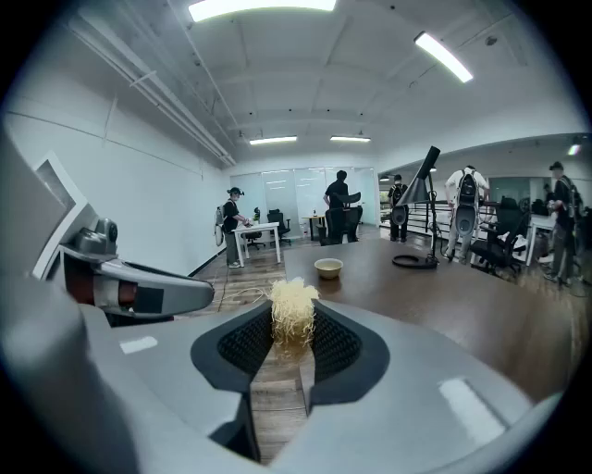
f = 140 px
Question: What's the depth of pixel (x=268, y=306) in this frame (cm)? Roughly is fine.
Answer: 9

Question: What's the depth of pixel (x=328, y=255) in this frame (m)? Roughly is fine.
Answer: 0.80

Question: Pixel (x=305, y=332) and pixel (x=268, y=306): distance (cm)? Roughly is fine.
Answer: 3

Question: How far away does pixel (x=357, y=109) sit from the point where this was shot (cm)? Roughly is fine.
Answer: 287

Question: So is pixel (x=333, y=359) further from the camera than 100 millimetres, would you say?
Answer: Nope.

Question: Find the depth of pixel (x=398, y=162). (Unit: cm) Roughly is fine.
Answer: 346

